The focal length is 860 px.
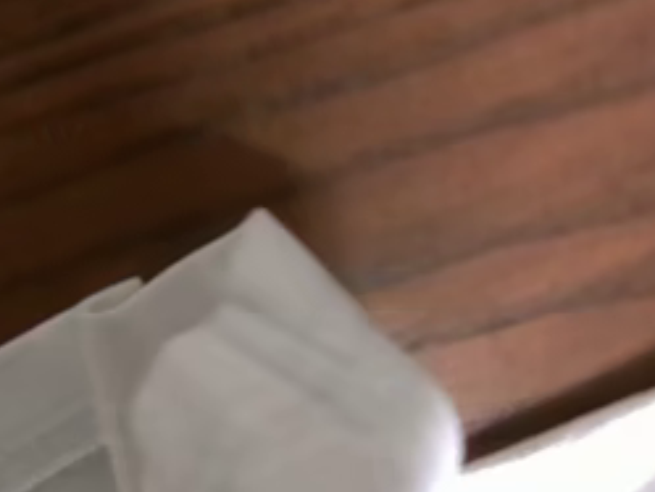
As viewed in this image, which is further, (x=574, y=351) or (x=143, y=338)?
(x=574, y=351)

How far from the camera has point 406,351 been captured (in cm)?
13.3

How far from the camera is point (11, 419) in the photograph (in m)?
0.116

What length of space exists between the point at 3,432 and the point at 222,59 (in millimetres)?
61

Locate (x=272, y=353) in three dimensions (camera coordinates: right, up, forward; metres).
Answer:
(-0.008, -0.015, 0.121)

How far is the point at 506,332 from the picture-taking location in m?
0.137

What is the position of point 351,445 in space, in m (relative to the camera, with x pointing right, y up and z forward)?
(0.003, -0.028, 0.120)

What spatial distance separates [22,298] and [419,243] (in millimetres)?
59

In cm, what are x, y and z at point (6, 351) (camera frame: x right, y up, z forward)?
(-4.6, -1.5, 11.7)

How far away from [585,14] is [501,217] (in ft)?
0.103

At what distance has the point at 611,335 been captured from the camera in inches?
5.56

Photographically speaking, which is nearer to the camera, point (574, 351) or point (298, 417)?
point (298, 417)

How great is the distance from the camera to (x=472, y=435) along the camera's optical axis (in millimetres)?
138

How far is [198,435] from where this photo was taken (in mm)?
115

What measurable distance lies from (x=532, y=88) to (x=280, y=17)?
3.9cm

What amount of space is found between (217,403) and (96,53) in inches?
2.01

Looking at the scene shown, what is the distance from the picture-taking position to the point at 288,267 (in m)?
0.125

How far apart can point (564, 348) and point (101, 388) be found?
7.2 cm

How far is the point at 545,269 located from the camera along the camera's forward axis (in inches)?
5.38

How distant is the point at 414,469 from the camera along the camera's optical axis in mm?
124
